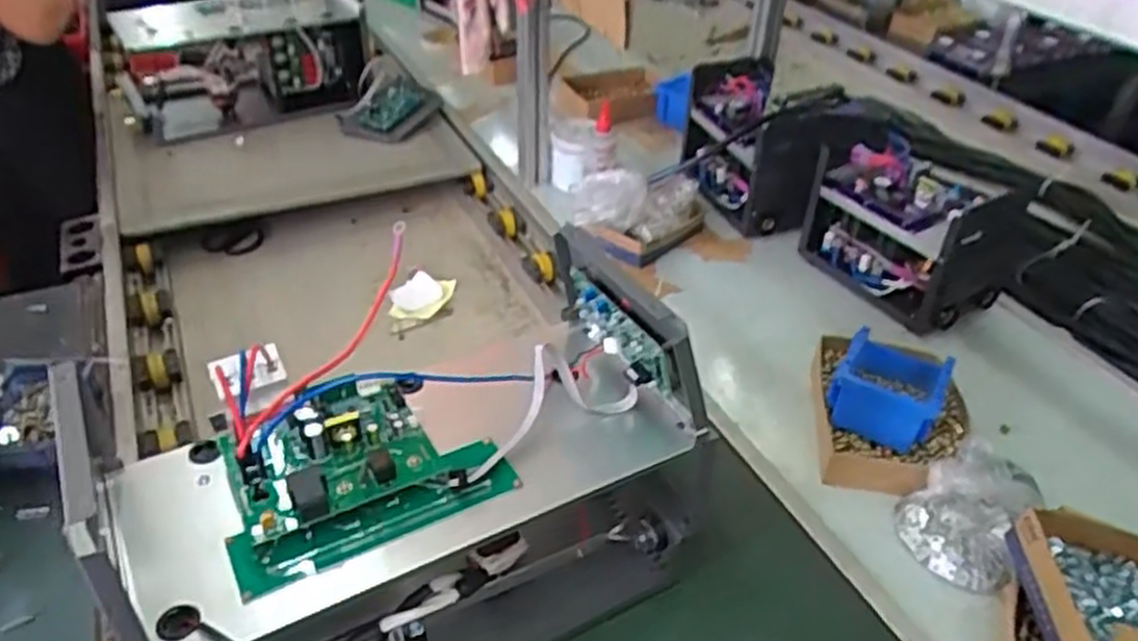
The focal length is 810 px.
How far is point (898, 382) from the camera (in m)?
0.88
